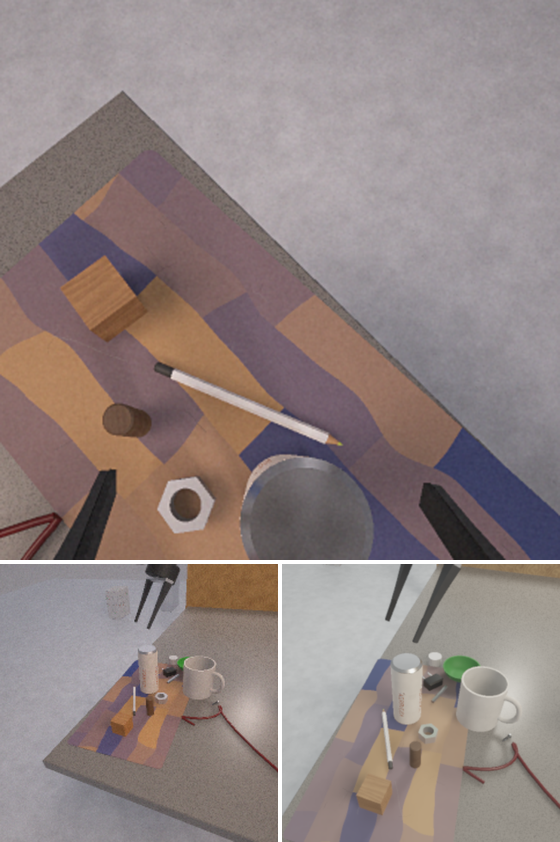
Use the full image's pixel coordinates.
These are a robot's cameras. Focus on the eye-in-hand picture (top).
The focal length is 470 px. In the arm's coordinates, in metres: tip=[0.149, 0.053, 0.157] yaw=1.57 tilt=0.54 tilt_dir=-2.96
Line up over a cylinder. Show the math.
Cylinder: pixel (126, 421)
Going straight down, the gripper lands at: (263, 473)
Error right in the image ≈ -0.081 m
Error up in the image ≈ 0.023 m
Image right, in the arm's axes = (cos(yaw), sin(yaw)) = (cos(1.57), sin(1.57)) = (0.001, 1.000)
Image up, in the arm's axes = (-sin(yaw), cos(yaw)) = (-1.000, 0.001)
Move = error right × image right + error up × image up = -0.081 × (0.001, 1.000) + 0.023 × (-1.000, 0.001) = (-0.023, -0.081) m
New position = tip + move = (0.149, 0.053) + (-0.023, -0.081) = (0.126, -0.028) m
Length of the move = √((-0.023)² + (-0.081)²) = 0.084 m
Lined up before the move (within 0.02 m)? 0.084 ≥ 0.02, so no
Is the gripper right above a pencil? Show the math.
Pencil: pixel (245, 404)
Going straight down, the gripper lands at: (263, 473)
Error right in the image ≈ -0.011 m
Error up in the image ≈ 0.039 m
Image right, in the arm's axes = (cos(yaw), sin(yaw)) = (cos(1.57), sin(1.57)) = (0.001, 1.000)
Image up, in the arm's axes = (-sin(yaw), cos(yaw)) = (-1.000, 0.001)
Move = error right × image right + error up × image up = -0.011 × (0.001, 1.000) + 0.039 × (-1.000, 0.001) = (-0.039, -0.011) m
New position = tip + move = (0.149, 0.053) + (-0.039, -0.011) = (0.110, 0.042) m
Length of the move = √((-0.039)² + (-0.011)²) = 0.041 m
Lined up (within 0.02 m)? 0.041 ≥ 0.02, so no
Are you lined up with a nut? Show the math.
Nut: pixel (171, 511)
Going straight down, the gripper lands at: (263, 473)
Error right in the image ≈ -0.057 m
Error up in the image ≈ -0.032 m
Image right, in the arm's axes = (cos(yaw), sin(yaw)) = (cos(1.57), sin(1.57)) = (0.001, 1.000)
Image up, in the arm's axes = (-sin(yaw), cos(yaw)) = (-1.000, 0.001)
Move = error right × image right + error up × image up = -0.057 × (0.001, 1.000) + (-0.032) × (-1.000, 0.001) = (0.032, -0.057) m
New position = tip + move = (0.149, 0.053) + (0.032, -0.057) = (0.181, -0.004) m
Length of the move = √(0.032² + (-0.057)²) = 0.065 m
Lined up (within 0.02 m)? 0.065 ≥ 0.02, so no
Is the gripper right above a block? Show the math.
Block: pixel (103, 299)
Going straight down, the gripper lands at: (263, 473)
Error right in the image ≈ -0.108 m
Error up in the image ≈ 0.104 m
Image right, in the arm's axes = (cos(yaw), sin(yaw)) = (cos(1.57), sin(1.57)) = (0.001, 1.000)
Image up, in the arm's axes = (-sin(yaw), cos(yaw)) = (-1.000, 0.001)
Move = error right × image right + error up × image up = -0.108 × (0.001, 1.000) + 0.104 × (-1.000, 0.001) = (-0.104, -0.108) m
New position = tip + move = (0.149, 0.053) + (-0.104, -0.108) = (0.045, -0.055) m
Length of the move = √((-0.104)² + (-0.108)²) = 0.150 m
Lined up (within 0.02 m)? 0.150 ≥ 0.02, so no
